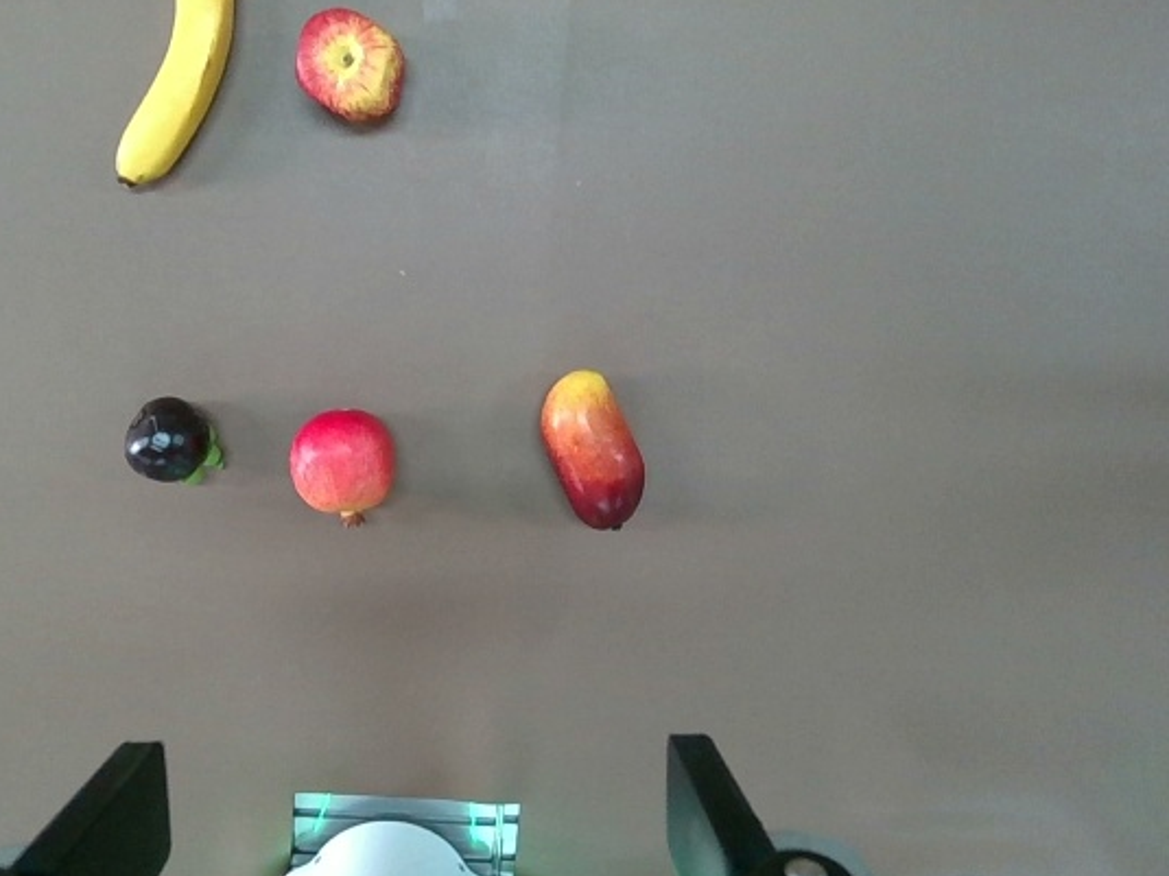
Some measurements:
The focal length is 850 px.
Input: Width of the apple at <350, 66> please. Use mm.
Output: 73 mm
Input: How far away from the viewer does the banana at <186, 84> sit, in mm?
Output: 573 mm
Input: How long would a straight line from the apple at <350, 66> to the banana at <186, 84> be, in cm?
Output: 11.8 cm
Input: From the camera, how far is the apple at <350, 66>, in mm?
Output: 548 mm
